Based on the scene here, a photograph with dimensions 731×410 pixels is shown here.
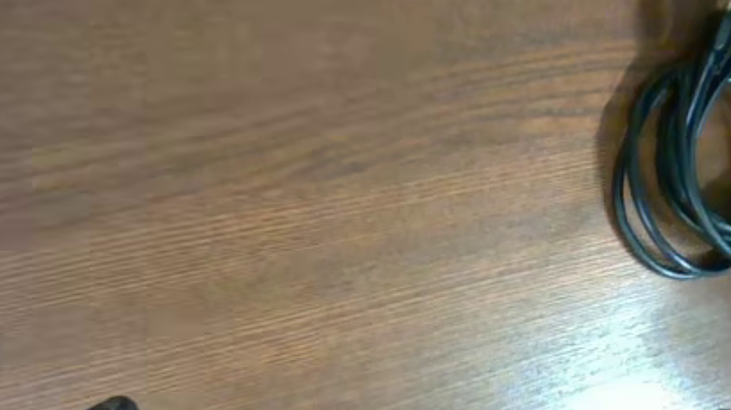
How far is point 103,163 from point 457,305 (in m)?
0.164

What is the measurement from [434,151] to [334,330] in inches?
3.72

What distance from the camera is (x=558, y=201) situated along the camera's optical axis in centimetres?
28.6

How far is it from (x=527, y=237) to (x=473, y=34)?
0.102 meters

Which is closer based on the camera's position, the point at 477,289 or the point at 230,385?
the point at 230,385

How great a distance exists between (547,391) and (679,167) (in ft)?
0.437

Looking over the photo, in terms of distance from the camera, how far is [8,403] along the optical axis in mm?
240

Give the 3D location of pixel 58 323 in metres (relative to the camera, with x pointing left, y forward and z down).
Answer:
(0.121, 0.244, 0.047)

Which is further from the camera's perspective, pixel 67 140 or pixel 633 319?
pixel 633 319

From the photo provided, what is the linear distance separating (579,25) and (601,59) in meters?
0.021

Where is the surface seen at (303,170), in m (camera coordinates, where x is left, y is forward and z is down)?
(0.026, 0.263, -0.015)

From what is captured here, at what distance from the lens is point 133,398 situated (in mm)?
248

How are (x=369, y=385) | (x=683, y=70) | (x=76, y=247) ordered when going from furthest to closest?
(x=683, y=70)
(x=369, y=385)
(x=76, y=247)

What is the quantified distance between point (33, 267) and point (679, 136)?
29.8 centimetres

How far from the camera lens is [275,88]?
10.28 inches

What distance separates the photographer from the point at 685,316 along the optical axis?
29.9cm

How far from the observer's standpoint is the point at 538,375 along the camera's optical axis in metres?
0.282

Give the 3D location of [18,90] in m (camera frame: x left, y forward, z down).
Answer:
(0.133, 0.243, -0.044)

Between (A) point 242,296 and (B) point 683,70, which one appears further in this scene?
(B) point 683,70

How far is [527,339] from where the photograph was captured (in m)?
0.281

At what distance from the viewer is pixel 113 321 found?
247 millimetres

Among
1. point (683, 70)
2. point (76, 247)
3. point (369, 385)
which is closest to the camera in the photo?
point (76, 247)

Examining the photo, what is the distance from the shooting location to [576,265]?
0.287 meters
